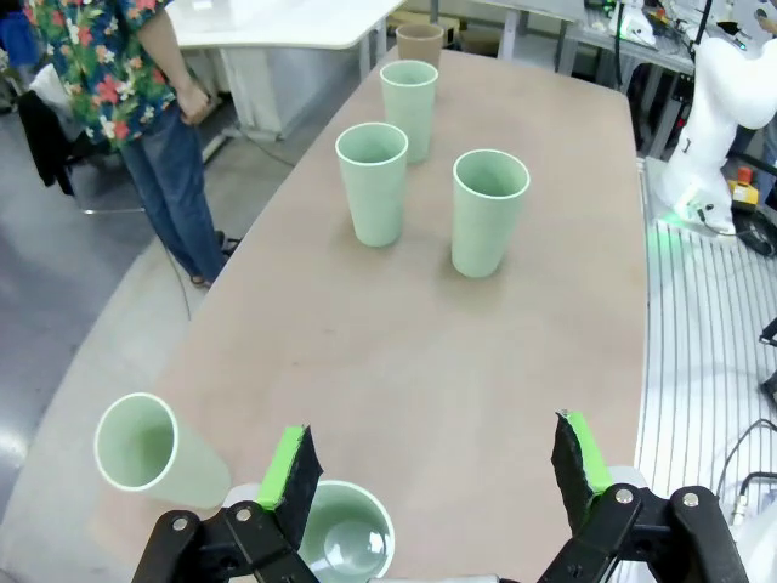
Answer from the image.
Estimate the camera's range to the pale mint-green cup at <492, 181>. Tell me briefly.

It's about 538 mm away.

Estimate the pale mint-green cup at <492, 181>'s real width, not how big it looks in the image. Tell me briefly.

About 76 mm across.

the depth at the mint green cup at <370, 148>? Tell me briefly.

Estimated at 566 mm.

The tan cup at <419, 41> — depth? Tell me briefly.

Roughly 701 mm.

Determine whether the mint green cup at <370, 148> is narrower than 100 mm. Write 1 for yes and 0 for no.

1

